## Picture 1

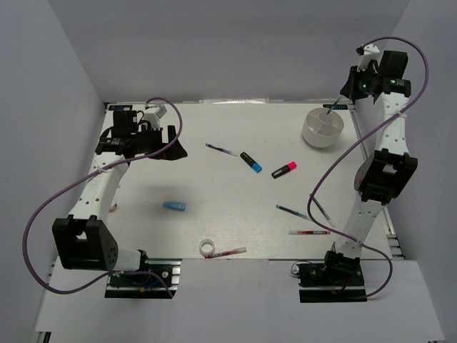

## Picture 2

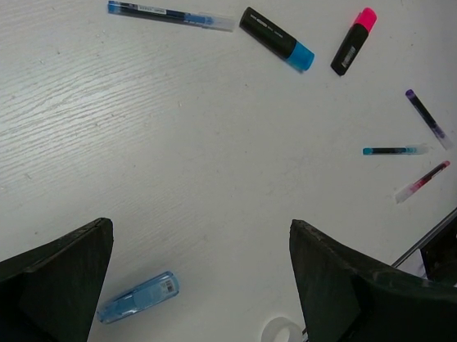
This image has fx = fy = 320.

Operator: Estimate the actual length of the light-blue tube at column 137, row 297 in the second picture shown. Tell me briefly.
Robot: 8.6 cm, roughly.
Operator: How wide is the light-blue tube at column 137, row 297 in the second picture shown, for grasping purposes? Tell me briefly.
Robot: About 2.5 cm across.
